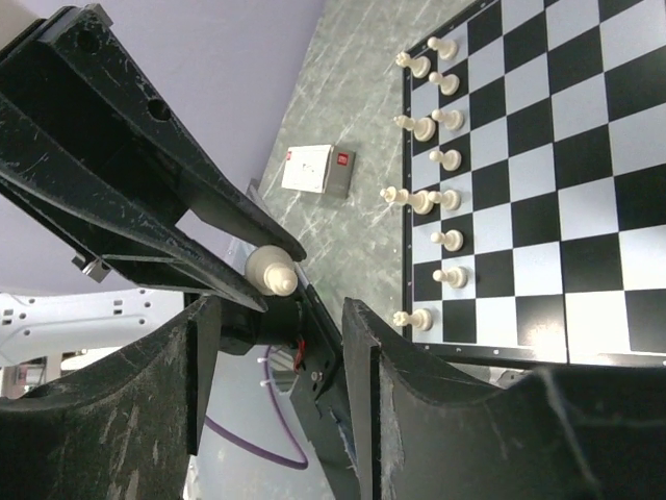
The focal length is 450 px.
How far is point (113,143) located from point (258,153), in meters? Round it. 0.56 m.
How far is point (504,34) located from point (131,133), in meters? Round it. 0.28 m.
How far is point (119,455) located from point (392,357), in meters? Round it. 0.05 m.
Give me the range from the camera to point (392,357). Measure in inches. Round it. 4 in.
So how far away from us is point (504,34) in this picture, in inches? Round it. 13 in.
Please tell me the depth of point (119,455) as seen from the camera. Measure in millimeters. 64 mm.
